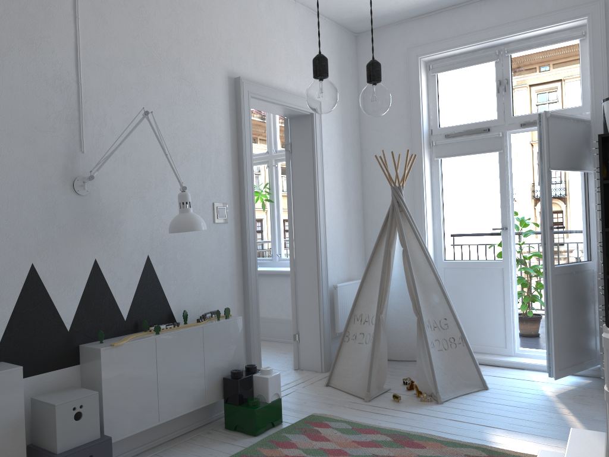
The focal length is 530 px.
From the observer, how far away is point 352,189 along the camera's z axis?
15.5 feet

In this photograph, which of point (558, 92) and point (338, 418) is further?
point (558, 92)

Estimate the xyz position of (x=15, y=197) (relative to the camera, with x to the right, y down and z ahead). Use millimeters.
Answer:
(-1277, -157, 2333)

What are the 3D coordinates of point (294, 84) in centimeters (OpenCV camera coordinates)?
(-8, -114, 405)

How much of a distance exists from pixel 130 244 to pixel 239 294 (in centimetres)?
90

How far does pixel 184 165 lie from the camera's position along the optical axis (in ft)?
10.3

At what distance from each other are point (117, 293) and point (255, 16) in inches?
85.2

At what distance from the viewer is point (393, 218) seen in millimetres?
3895

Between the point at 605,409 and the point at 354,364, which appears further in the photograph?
the point at 354,364

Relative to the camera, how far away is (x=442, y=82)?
453 cm

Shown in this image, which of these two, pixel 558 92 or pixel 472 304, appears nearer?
pixel 558 92

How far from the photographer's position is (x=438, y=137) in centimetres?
456

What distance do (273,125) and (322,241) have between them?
2.15 meters

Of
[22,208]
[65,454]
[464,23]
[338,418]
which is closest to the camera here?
[65,454]

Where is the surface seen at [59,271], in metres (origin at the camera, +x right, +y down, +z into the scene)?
(-1.16, 0.18, 2.48)

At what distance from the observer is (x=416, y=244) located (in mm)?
3843

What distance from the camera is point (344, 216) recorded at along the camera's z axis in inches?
181

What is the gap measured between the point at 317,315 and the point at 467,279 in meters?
1.32

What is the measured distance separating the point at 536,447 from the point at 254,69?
2.87 metres

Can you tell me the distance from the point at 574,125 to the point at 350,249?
1.98 metres

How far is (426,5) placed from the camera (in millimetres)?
4281

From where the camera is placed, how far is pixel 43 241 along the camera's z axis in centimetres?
243

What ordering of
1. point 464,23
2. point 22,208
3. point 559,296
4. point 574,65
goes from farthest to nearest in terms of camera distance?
point 464,23 → point 574,65 → point 559,296 → point 22,208
